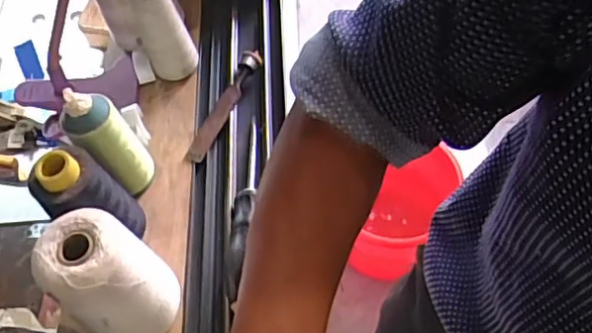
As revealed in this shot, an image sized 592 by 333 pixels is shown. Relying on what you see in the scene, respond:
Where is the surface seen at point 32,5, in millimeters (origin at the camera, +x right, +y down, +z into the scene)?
(-440, -268, 992)

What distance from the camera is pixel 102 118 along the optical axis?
0.440 metres

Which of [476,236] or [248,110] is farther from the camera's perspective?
[248,110]

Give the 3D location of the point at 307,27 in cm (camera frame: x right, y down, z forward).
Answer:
(3.7, -45.8, 196.0)

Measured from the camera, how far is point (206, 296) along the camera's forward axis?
0.468 meters

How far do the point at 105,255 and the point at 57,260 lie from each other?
3.0 centimetres

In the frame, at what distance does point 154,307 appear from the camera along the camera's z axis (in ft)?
1.356

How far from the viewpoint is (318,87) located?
1.177 ft

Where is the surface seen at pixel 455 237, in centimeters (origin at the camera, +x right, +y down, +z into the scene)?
(13.1, 5.8, 48.6)

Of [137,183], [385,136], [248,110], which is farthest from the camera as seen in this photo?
[248,110]

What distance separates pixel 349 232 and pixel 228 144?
0.639 feet

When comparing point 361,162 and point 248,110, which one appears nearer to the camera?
point 361,162

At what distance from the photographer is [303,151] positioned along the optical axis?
14.42 inches

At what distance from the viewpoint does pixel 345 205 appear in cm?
37.8

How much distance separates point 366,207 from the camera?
1.280 ft

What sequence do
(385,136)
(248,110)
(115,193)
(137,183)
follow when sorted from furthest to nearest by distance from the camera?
(248,110) → (137,183) → (115,193) → (385,136)

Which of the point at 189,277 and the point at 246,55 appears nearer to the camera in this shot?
the point at 189,277

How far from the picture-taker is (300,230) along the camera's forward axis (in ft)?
1.180

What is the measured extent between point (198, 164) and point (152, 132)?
0.060m

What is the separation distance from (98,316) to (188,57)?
10.52 inches

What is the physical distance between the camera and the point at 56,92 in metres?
0.563

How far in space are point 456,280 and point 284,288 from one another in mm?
184

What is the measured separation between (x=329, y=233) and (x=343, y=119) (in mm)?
71
